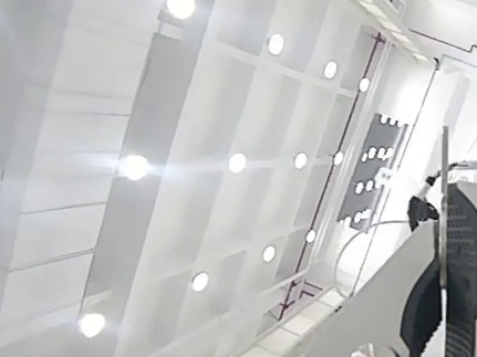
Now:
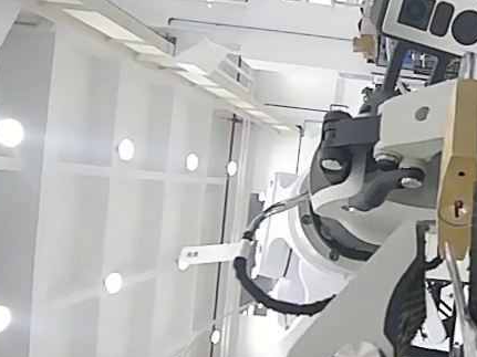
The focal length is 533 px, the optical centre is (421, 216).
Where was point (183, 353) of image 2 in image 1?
[280, 242]
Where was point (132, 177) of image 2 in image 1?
[275, 71]
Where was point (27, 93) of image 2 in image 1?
out of view
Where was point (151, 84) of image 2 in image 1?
out of view
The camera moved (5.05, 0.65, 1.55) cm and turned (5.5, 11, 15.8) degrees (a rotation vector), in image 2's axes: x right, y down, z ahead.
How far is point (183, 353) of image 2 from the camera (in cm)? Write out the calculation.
Same point in image 1: (280, 242)
Lens distortion: too large to triangulate
Depth by eye ≈ 629.9 cm
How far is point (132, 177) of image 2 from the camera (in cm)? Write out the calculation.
Same point in image 1: (275, 71)
Lens distortion: too large to triangulate
Depth by eye ≈ 513.1 cm
